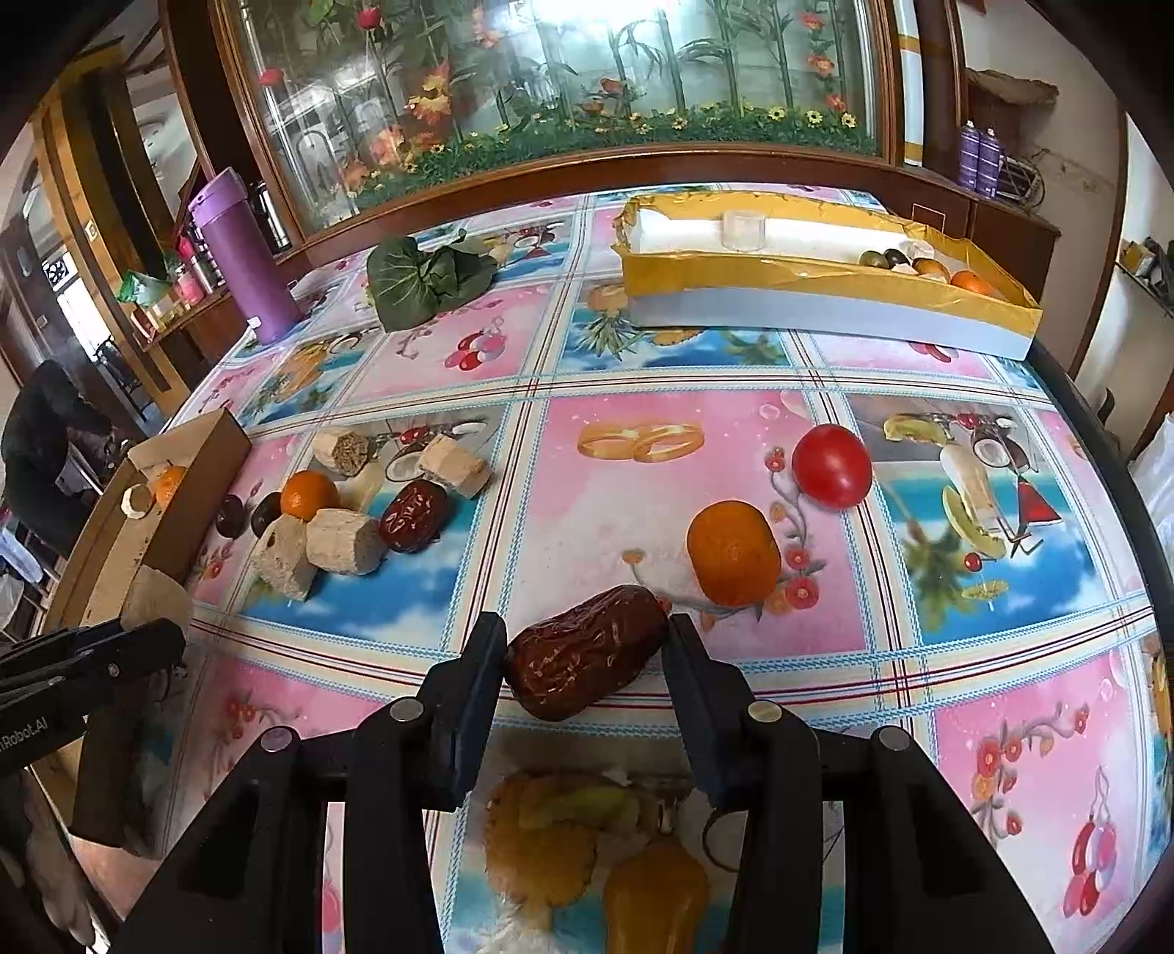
Could you tell me the width of the wrinkled red date at (587, 660)? Tell me briefly.
=> I'd estimate 24mm.
I need to know which of the tomato at (830, 464) and the wrinkled red date at (587, 660) is farther from the camera. Tell me briefly.
=> That's the tomato.
What is the distance between the camera and the yellow box at (829, 293)? Tell me briefly.
=> Its depth is about 197mm.
How far into the scene is the mandarin at (734, 553), counting from the camera? Tell me briefly.
=> I'd estimate 125mm.
